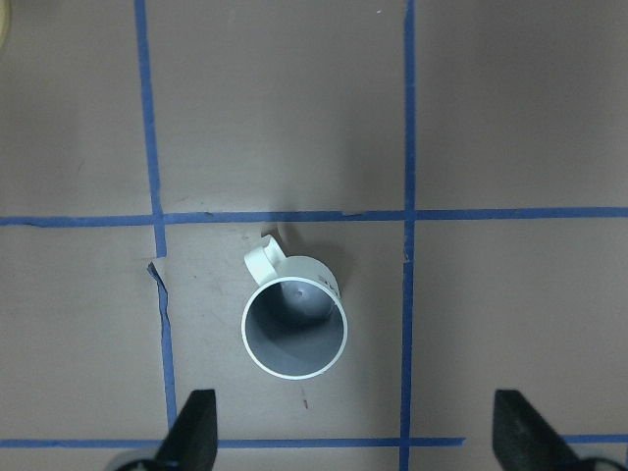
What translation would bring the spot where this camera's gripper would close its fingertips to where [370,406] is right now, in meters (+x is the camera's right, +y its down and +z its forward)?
(0.043, 0.118, 0.312)

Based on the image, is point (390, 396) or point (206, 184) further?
point (390, 396)

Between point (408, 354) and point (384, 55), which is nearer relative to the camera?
point (384, 55)

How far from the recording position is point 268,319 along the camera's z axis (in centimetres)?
43.3

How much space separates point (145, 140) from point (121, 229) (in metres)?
0.089

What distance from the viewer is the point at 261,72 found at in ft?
1.368

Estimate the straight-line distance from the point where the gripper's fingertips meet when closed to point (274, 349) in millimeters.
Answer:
241

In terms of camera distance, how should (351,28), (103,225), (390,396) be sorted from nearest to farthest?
(351,28) → (103,225) → (390,396)

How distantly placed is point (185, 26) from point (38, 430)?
0.435 metres

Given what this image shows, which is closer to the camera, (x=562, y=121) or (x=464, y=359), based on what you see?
(x=562, y=121)

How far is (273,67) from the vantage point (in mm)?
416

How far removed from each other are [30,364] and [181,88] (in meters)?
0.318

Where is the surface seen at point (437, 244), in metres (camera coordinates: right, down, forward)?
(0.117, 0.007, 0.444)

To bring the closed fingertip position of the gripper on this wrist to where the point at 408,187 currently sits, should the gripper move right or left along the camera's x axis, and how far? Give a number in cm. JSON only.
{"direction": "right", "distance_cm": 7.5}

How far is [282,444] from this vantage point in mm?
480

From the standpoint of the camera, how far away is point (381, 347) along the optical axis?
18.18 inches

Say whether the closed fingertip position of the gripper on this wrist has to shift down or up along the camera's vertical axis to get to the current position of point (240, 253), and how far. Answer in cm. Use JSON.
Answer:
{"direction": "up", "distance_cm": 4.2}

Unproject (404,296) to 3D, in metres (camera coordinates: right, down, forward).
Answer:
(0.088, 0.059, 0.453)

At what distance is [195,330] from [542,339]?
34.9cm

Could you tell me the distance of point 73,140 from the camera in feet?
1.400

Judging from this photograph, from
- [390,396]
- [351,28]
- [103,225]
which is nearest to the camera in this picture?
[351,28]

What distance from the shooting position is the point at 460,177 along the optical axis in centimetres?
43.2

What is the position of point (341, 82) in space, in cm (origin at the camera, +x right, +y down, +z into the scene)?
(2.3, -14.2, 41.8)

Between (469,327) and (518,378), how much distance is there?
77 mm

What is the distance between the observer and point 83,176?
432mm

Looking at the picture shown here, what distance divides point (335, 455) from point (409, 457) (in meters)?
0.079

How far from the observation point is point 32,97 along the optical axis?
0.420m
